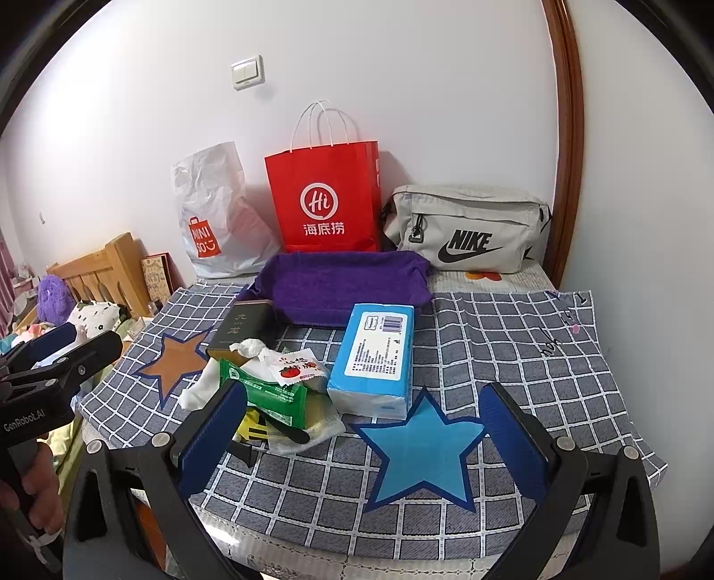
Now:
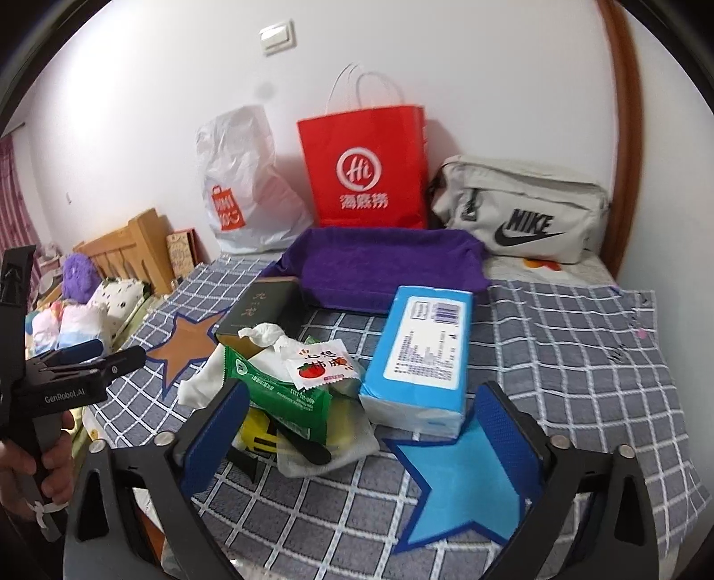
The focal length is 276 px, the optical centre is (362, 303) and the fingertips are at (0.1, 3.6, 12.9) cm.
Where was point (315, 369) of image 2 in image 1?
[292, 371]
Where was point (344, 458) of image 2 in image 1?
[319, 438]
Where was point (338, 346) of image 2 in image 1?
[308, 354]
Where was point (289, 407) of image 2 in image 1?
[275, 401]
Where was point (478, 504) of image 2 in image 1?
[427, 468]
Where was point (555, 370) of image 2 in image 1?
[489, 364]
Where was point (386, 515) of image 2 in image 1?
[356, 482]
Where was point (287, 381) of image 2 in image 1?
[271, 381]
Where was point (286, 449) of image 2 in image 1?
[275, 434]
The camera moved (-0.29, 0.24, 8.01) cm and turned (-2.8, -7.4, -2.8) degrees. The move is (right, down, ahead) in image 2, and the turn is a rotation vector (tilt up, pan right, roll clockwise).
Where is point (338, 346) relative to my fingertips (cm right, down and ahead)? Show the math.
Same point in image 1: (308, 354)
Lens distortion: small
Corrected for the turn = (308, 354) rotated by (2.8, 7.4, 2.8) degrees = (343, 338)
Disparity in y = 338 - 346 = -8 px, too small to triangulate
Depth: about 27.0 cm
Right of the camera: about -2.5 cm
Down from the camera: about 4.3 cm
Offset = (right, down, depth) - fingertips = (-2.5, 4.3, 27.0) - (0.1, 3.6, 12.9) = (-2.6, 0.7, 14.1) cm
If I closed now, would that point be between the fingertips? no
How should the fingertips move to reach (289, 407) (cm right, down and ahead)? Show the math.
Same point in image 1: (275, 401)
Lens distortion: too large to triangulate
Depth: about 21.2 cm
Right of the camera: about -6.1 cm
Down from the camera: about 8.6 cm
Offset = (right, down, depth) - fingertips = (-6.1, 8.6, 21.2) - (0.1, 3.6, 12.9) = (-6.2, 5.0, 8.3) cm
If I closed now, would that point be between the fingertips? no
